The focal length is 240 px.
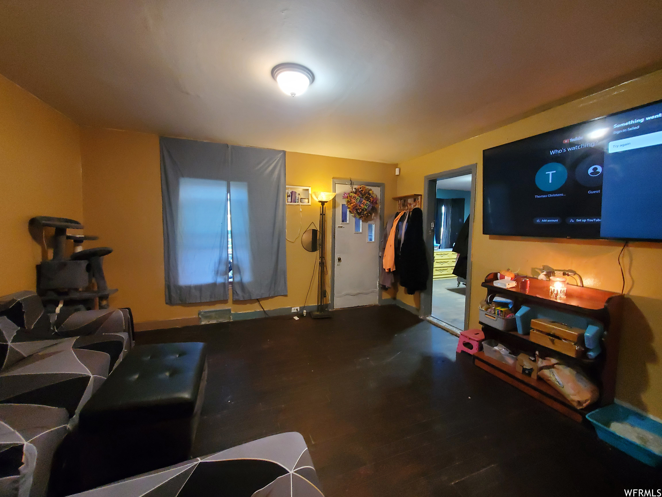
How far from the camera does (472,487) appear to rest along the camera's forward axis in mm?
1229

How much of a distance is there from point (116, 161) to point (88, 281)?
1443 mm

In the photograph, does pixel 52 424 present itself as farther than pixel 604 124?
No

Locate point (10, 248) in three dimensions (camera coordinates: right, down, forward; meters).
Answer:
(-2.51, 0.00, 1.85)

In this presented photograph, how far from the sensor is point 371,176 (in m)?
3.99

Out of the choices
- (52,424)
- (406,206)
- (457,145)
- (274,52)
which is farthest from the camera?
(406,206)

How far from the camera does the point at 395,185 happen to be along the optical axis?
418cm

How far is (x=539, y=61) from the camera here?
1.50m

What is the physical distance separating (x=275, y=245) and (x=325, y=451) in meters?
2.51

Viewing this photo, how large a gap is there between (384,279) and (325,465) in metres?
2.85

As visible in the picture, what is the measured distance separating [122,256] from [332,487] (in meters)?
3.25

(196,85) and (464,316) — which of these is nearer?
(196,85)

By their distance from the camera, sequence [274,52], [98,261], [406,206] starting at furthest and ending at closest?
1. [406,206]
2. [98,261]
3. [274,52]

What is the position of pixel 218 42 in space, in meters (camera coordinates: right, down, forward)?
(-0.67, -1.23, 1.41)

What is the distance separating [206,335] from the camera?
2895 millimetres

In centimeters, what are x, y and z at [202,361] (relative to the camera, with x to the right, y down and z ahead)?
(-92, 81, 168)

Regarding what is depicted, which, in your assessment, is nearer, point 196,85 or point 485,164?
point 196,85

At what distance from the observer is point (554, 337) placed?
5.95 feet

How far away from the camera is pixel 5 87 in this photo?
178cm

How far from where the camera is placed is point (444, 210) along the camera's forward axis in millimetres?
6207

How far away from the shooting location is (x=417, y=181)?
3.69 meters

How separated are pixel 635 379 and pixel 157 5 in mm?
3701

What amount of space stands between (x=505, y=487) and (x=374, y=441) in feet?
2.25
